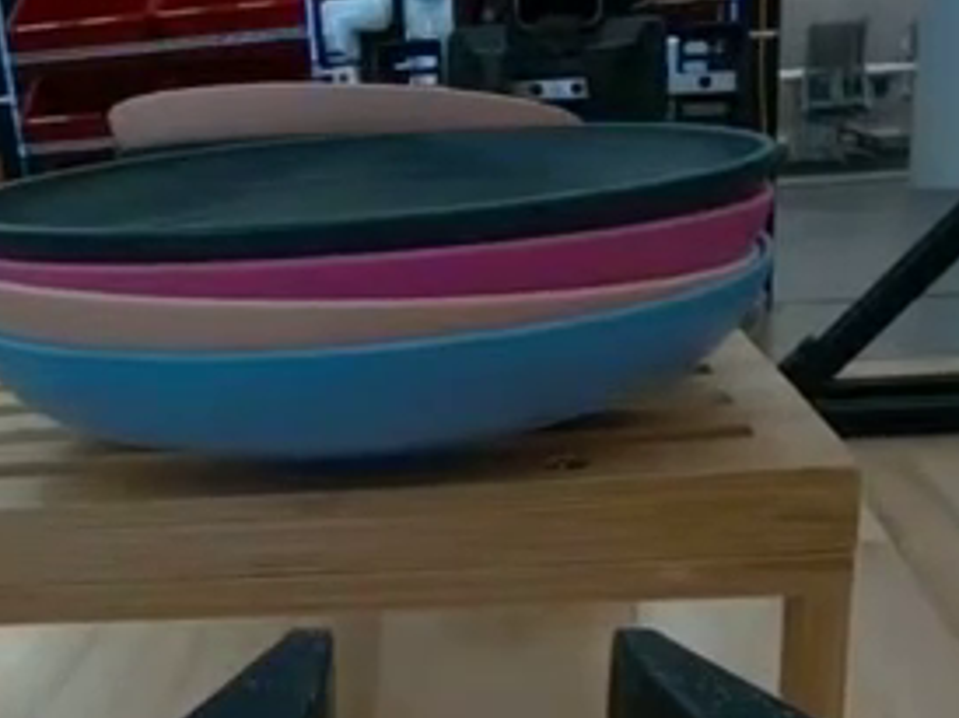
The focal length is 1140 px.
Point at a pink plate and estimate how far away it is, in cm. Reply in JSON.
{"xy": [666, 250], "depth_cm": 20.7}
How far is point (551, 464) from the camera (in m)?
0.231
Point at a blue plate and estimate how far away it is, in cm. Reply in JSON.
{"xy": [425, 394], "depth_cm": 20.4}
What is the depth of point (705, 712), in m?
0.086
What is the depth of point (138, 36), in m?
3.622
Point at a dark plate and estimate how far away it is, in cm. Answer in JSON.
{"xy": [400, 169], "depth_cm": 33.1}
